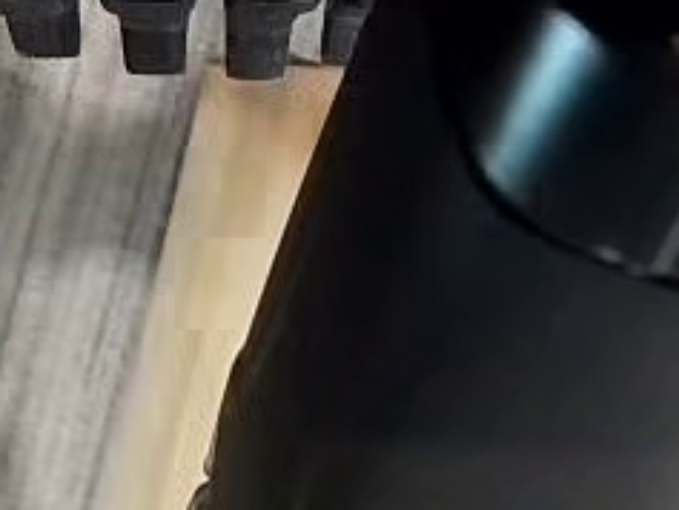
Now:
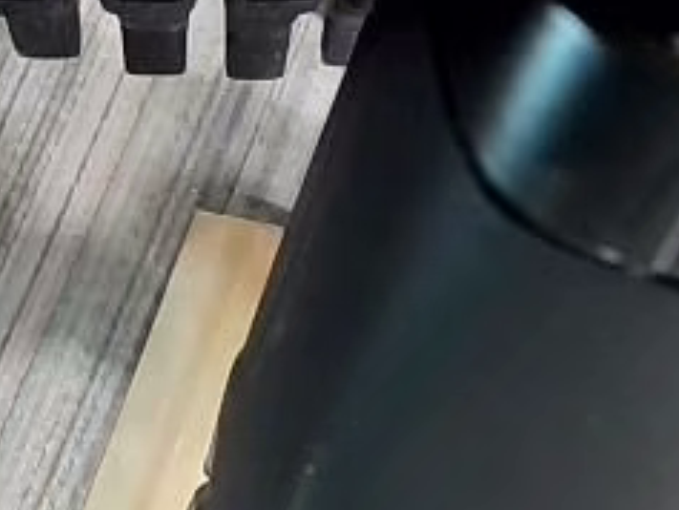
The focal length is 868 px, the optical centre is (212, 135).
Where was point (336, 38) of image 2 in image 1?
on the gripper
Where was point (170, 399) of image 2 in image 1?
[206, 253]
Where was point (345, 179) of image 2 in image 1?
on the gripper
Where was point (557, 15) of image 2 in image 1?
on the gripper
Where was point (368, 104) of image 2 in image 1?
on the gripper
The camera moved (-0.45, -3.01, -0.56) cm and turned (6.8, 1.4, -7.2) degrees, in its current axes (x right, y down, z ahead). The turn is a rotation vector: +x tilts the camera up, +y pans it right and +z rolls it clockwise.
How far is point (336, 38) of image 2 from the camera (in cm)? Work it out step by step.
In image 1: it moves with the camera, so can't triangulate
Estimated depth ≈ 18.4 cm
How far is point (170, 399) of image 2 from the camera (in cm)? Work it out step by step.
In image 1: (206, 253)
Lens distortion: small
With the camera's turn undone = (206, 253) rotated by (-6.8, -1.4, 7.2) degrees = (163, 357)
Shift in y = 357 - 399 = -42 px
Pixels from centre = 357 - 135 = 222 px
Depth = (focal length · move down - pixels from centre · move ahead) / shift = (868 · (-3.01) - 222 · (-0.56)) / (-42) = (-2612.68 - (-124.32)) / (-42) = -2488.36 / (-42) = 59.2 cm
